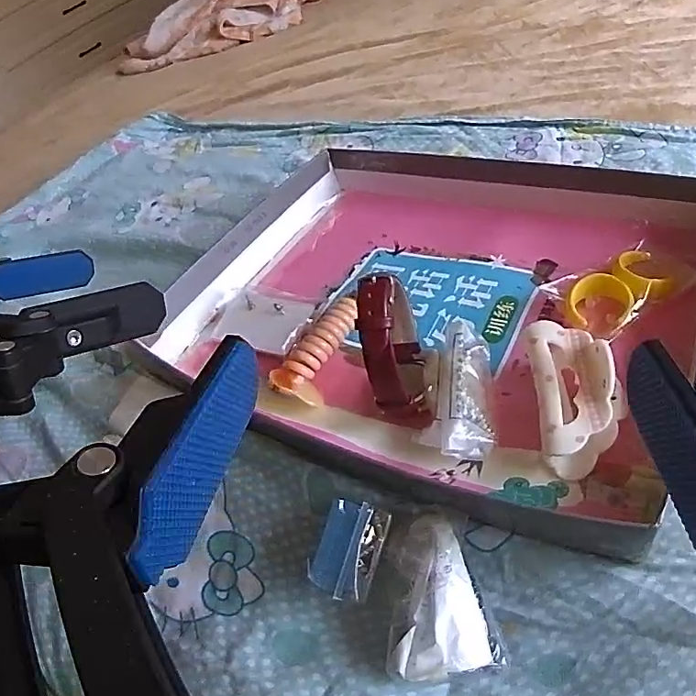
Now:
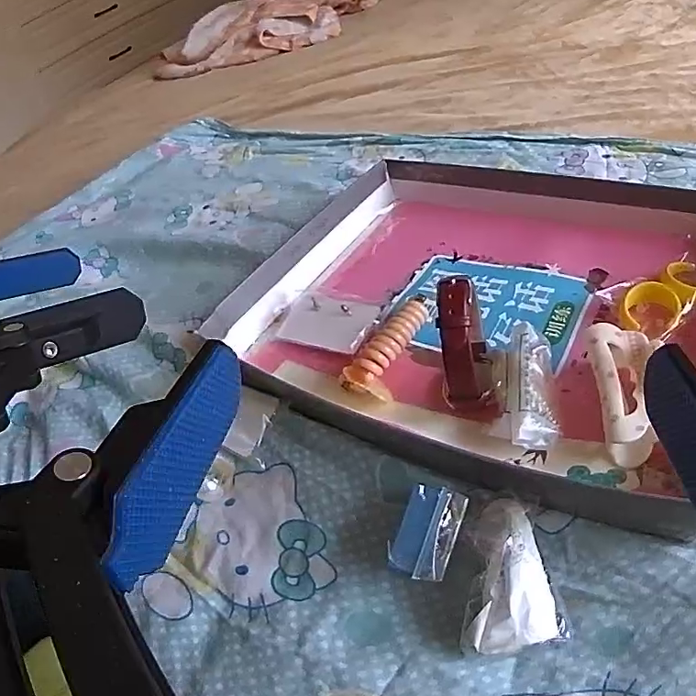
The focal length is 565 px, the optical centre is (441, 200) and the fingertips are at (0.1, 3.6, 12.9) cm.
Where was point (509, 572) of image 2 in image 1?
[435, 595]
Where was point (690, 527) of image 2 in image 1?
[639, 547]
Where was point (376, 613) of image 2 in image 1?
[303, 631]
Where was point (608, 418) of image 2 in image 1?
[545, 427]
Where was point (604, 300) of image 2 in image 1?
[550, 294]
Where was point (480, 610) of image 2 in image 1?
[404, 634]
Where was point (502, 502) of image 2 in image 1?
[429, 518]
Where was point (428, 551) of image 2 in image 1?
[349, 570]
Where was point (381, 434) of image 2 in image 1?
[306, 442]
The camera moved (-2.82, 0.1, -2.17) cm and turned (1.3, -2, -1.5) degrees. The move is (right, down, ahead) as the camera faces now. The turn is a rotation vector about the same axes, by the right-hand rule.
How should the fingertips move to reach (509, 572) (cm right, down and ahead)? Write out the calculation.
Same point in image 1: (435, 595)
Lens distortion: too large to triangulate
Estimated depth ≈ 19.3 cm
Right of the camera ≈ 2.8 cm
Down from the camera ≈ 15.2 cm
Offset = (right, down, depth) - fingertips = (2.8, 15.2, 19.3) - (0.1, 3.6, 12.9) = (2.7, 11.6, 6.4) cm
Would closing now pinch that exact spot? no
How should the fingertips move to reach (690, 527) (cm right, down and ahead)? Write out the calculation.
Same point in image 1: (639, 547)
Lens distortion: too large to triangulate
Estimated depth ≈ 19.1 cm
Right of the camera ≈ 10.5 cm
Down from the camera ≈ 13.8 cm
Offset = (right, down, depth) - fingertips = (10.5, 13.8, 19.1) - (0.1, 3.6, 12.9) = (10.4, 10.2, 6.2) cm
Would closing now pinch that exact spot? no
